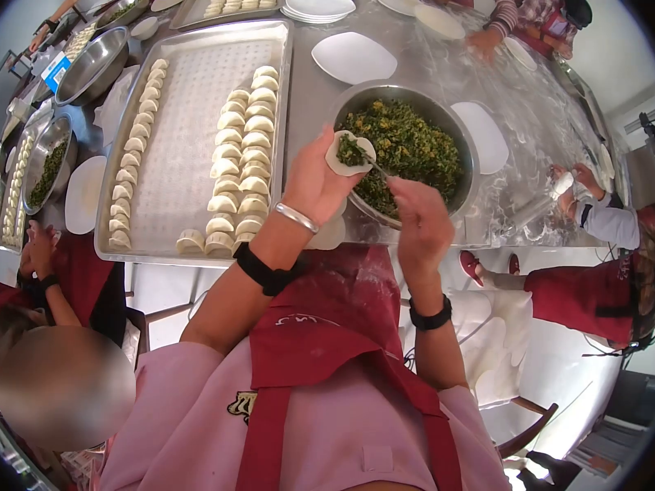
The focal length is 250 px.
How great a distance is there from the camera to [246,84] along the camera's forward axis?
44.4cm

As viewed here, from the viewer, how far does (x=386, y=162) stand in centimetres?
43.5

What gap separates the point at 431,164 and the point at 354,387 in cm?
38.2

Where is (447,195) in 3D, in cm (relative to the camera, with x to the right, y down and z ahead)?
(22.2, -9.0, 42.0)

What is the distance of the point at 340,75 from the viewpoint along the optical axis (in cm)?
44.2

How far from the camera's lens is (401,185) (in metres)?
0.27

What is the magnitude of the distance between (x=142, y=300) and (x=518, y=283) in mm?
1785

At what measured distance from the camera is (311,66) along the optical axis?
0.47 m

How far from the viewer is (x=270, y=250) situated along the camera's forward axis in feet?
0.88

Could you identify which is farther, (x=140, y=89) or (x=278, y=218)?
(x=140, y=89)

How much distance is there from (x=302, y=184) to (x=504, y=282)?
1.14m

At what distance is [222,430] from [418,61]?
80.6cm

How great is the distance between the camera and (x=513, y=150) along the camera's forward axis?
519 millimetres

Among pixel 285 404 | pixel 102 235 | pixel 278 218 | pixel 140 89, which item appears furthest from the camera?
pixel 140 89

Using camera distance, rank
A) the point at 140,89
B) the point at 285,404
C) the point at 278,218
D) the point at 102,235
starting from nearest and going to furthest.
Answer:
the point at 285,404, the point at 278,218, the point at 102,235, the point at 140,89

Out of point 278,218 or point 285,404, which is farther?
point 278,218

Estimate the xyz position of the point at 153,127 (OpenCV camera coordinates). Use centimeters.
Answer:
(-38.8, -26.2, 41.5)

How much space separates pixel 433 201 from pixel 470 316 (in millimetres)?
495

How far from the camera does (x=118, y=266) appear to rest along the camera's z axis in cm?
53.0

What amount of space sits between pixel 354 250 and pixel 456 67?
2.038ft

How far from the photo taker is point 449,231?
263 mm

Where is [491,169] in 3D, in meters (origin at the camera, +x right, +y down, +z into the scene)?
(0.401, -0.179, 0.494)

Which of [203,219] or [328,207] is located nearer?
[328,207]
